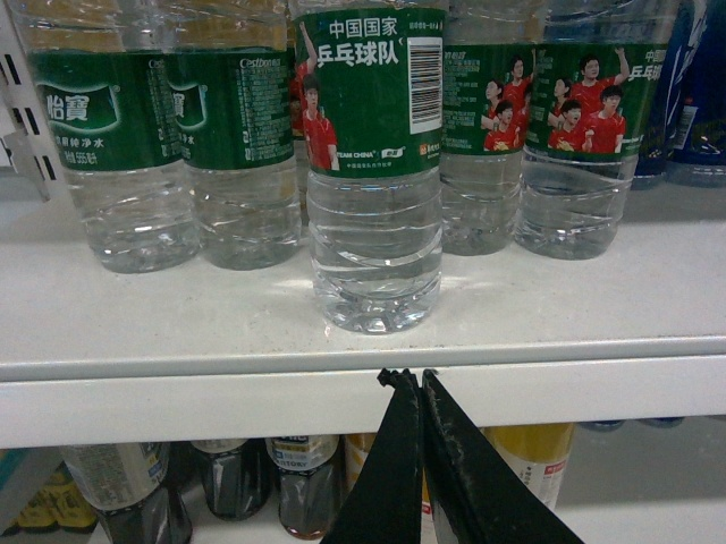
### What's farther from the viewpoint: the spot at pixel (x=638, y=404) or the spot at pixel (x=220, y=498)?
The spot at pixel (x=220, y=498).

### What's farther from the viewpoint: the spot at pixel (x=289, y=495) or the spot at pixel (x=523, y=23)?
The spot at pixel (x=289, y=495).

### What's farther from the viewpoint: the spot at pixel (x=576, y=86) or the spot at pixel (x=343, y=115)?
The spot at pixel (x=576, y=86).

